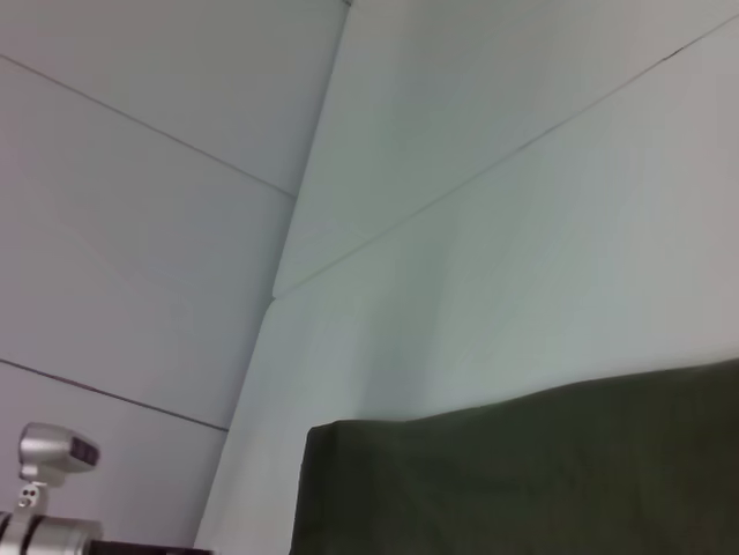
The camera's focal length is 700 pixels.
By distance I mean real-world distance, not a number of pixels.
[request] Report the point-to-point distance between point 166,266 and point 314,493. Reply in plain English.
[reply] Between point 166,266 and point 314,493, the distance is 0.544 m.
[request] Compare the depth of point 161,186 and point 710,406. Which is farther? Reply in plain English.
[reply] Between point 161,186 and point 710,406, the object deeper in the scene is point 161,186.
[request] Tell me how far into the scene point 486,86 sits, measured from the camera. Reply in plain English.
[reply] From the viewpoint of this photo, point 486,86 is 0.719 m away.
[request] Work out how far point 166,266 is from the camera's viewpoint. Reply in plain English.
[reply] Point 166,266 sits 1.064 m from the camera.
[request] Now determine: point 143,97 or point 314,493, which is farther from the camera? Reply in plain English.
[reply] For point 143,97 versus point 314,493, the deeper object is point 143,97.
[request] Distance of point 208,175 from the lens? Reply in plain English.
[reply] Looking through the camera, point 208,175 is about 1.133 m away.
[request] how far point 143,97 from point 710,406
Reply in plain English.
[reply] The estimated distance from point 710,406 to point 143,97 is 0.995 m.
